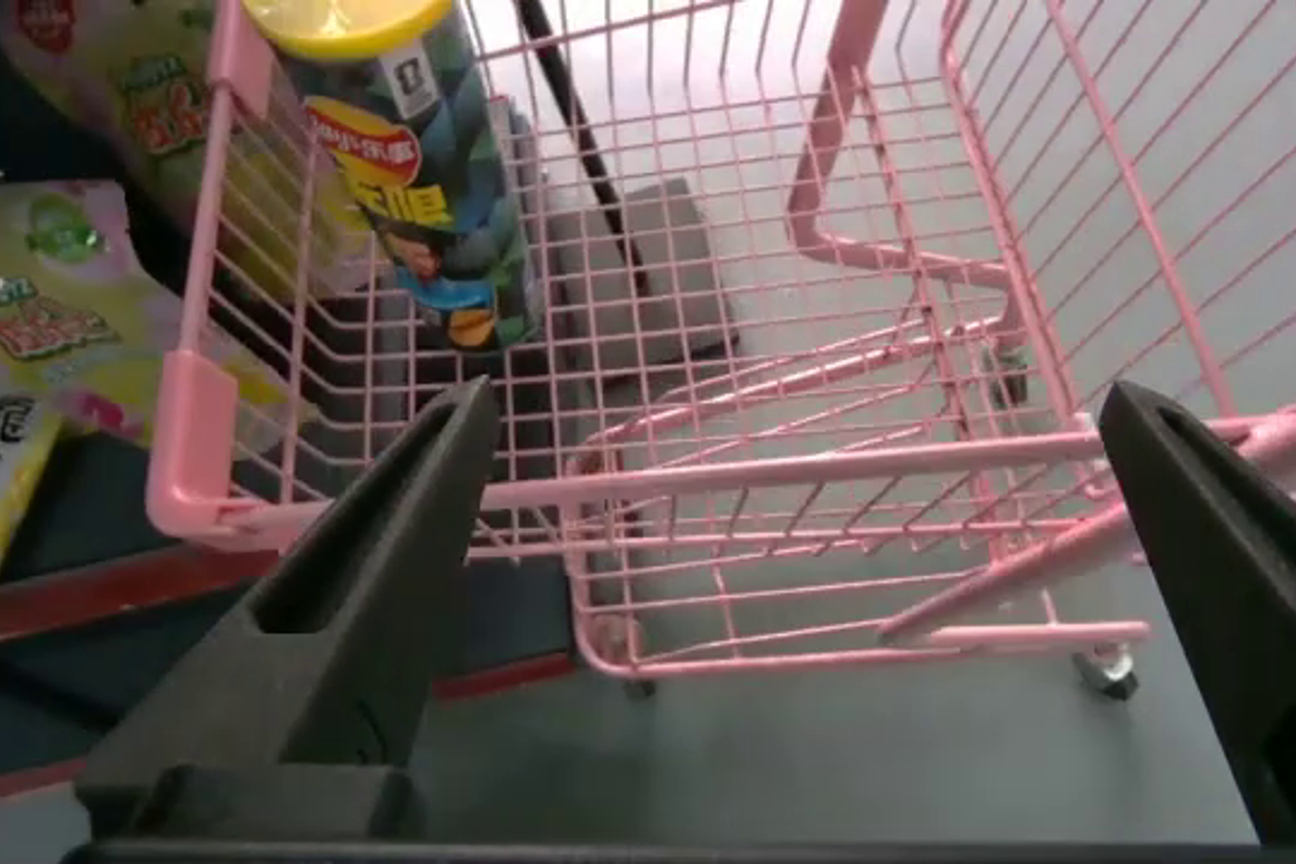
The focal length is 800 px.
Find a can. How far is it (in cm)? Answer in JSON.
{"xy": [380, 58], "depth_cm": 26.2}
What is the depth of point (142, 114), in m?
0.470
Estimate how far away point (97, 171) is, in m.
0.515
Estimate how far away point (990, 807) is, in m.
0.890
